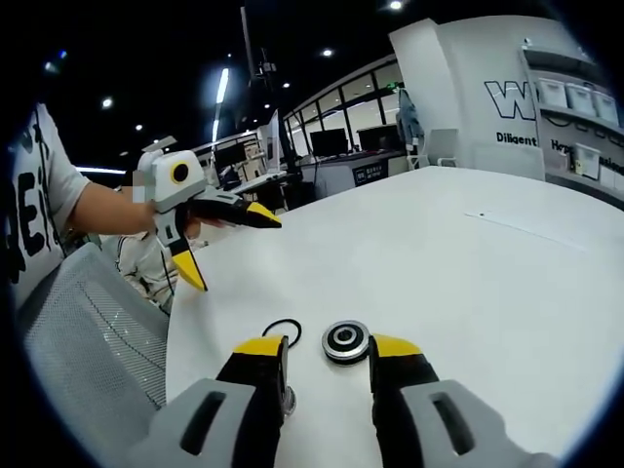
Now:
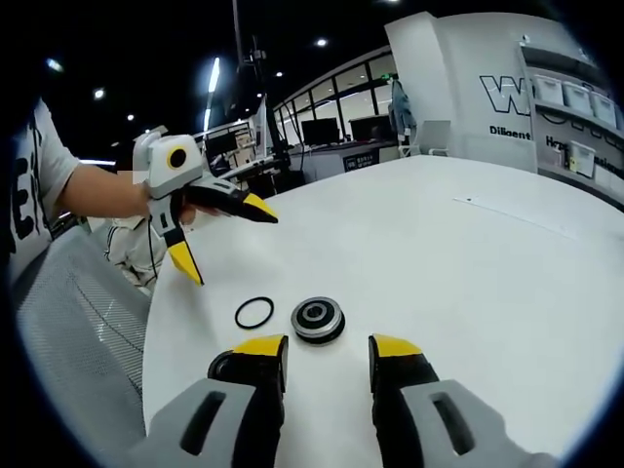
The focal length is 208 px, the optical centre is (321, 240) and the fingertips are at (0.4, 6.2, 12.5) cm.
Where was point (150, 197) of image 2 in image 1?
[156, 211]
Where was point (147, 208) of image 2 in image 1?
[153, 221]
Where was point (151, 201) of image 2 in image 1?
[157, 215]
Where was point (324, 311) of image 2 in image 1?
[353, 335]
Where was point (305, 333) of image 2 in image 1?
[333, 355]
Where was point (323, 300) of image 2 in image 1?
[350, 324]
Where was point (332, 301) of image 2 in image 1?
[360, 324]
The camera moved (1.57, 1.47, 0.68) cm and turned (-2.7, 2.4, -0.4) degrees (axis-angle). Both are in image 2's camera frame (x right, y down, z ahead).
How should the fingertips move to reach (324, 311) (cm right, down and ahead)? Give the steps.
Match in image 1: (353, 335)
Lens distortion: too large to triangulate
Depth ≈ 16.0 cm
Right of the camera ≈ 0.2 cm
Down from the camera ≈ 5.7 cm
From the fingertips = (right, down, depth) - fingertips = (0.2, 5.7, 16.0) - (0.4, 6.2, 12.5) = (-0.2, -0.5, 3.5) cm
Between the fingers? no
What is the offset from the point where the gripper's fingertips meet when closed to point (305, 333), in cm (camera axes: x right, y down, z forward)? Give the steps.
Match in image 1: (333, 355)
Lens distortion: too large to triangulate
Depth ≈ 14.7 cm
Right of the camera ≈ -1.2 cm
Down from the camera ≈ 7.1 cm
From the fingertips = (right, down, depth) - fingertips = (-1.2, 7.1, 14.7) - (0.4, 6.2, 12.5) = (-1.6, 0.9, 2.2) cm
Between the fingers? no
